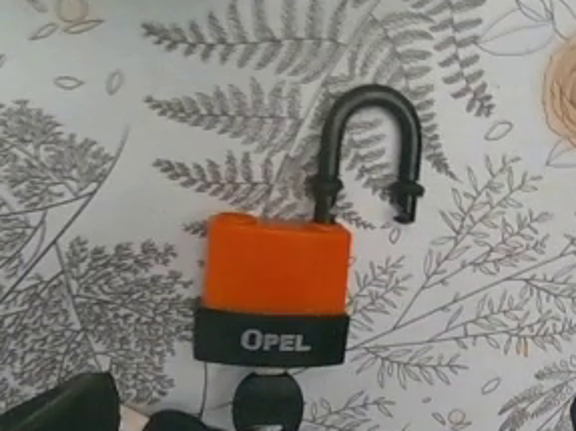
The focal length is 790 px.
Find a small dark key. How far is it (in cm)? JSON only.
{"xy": [269, 397], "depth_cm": 24.2}
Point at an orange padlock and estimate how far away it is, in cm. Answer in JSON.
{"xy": [273, 301], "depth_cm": 22.6}
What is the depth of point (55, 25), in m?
0.208
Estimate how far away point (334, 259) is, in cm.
22.9
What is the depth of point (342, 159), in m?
0.238
